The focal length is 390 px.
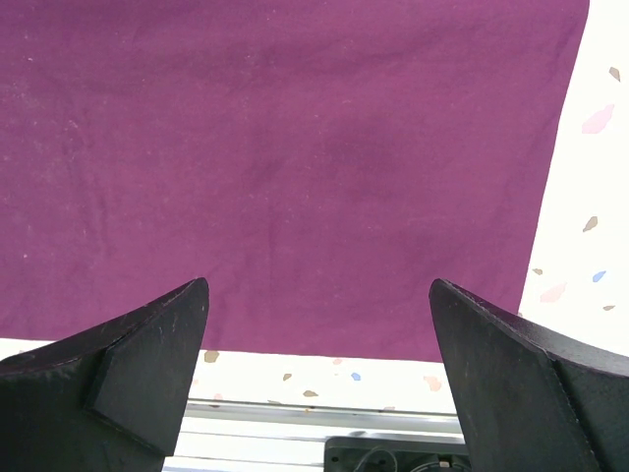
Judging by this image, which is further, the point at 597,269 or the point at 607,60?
the point at 597,269

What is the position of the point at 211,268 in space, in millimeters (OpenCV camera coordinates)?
(-81, 20, 283)

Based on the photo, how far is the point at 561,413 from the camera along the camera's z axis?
0.224 feet

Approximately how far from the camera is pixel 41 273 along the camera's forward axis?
29.2 cm

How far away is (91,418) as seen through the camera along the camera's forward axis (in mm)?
74

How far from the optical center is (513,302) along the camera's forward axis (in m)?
0.280

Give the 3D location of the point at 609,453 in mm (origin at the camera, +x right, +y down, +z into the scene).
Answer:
(46, 34, 61)

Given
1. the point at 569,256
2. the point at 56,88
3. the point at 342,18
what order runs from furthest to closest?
the point at 569,256 → the point at 56,88 → the point at 342,18

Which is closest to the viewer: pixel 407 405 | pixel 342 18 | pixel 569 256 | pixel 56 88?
pixel 342 18

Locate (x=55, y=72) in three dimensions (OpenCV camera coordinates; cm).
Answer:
(-16.8, -10.7, 24.0)

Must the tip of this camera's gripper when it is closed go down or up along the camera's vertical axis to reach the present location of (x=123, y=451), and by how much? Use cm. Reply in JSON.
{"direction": "down", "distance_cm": 2.9}

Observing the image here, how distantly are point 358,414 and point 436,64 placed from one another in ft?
0.898

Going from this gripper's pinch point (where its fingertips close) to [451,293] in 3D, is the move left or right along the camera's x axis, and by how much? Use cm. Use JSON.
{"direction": "right", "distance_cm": 4.4}

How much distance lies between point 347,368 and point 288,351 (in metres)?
0.050

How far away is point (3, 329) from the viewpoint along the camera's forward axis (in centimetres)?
31.3

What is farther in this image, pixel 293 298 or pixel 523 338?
pixel 293 298

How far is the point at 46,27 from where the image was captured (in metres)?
0.231

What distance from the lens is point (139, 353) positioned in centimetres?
9.3

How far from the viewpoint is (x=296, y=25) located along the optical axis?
0.734 ft

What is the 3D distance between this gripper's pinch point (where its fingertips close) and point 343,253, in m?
0.125

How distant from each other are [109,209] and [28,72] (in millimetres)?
96

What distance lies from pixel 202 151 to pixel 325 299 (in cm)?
13.4

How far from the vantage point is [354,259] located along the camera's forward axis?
274 mm

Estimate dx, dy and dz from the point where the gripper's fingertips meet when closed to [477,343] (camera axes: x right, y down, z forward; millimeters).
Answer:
(44, 10, -44)

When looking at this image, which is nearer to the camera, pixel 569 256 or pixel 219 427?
pixel 569 256

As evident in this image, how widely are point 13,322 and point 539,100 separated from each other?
0.418 meters

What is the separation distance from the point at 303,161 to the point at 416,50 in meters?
0.094
